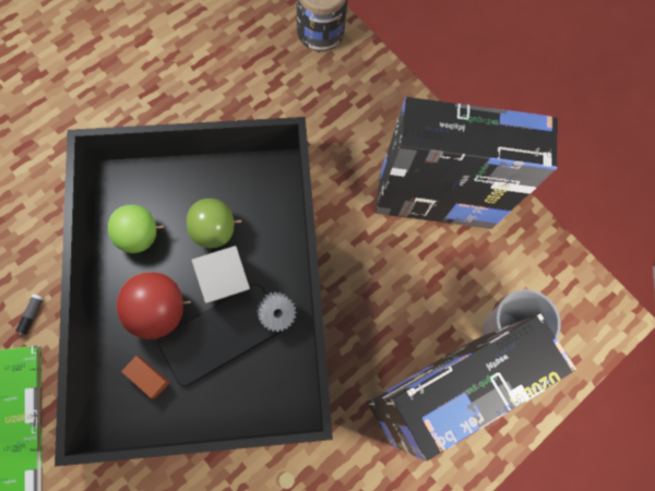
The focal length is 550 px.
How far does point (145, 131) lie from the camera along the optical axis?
70.5 centimetres

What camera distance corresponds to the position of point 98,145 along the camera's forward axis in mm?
728

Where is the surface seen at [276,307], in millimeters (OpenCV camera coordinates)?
(-62, 76, 681)

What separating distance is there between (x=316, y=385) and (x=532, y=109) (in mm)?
1414

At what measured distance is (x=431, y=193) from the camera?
2.216ft

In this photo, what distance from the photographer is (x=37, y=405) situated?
67.0cm

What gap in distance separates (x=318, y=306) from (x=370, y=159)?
0.25 metres

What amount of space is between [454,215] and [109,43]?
0.56 m

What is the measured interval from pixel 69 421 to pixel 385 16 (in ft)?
5.37

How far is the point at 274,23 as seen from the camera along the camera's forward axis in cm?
84.6

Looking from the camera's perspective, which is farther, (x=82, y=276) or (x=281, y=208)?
(x=281, y=208)

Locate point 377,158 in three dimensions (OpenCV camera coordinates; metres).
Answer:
(0.071, -0.123, 0.791)

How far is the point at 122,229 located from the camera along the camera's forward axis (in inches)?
26.79

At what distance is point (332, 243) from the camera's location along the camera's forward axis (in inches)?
29.61

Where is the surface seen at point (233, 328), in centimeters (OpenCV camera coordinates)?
(-12.0, 10.6, 70.3)

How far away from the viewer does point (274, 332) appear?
0.70m

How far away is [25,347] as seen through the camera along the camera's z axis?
68.4 centimetres

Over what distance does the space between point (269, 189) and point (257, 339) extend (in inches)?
8.21

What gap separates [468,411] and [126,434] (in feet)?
1.38
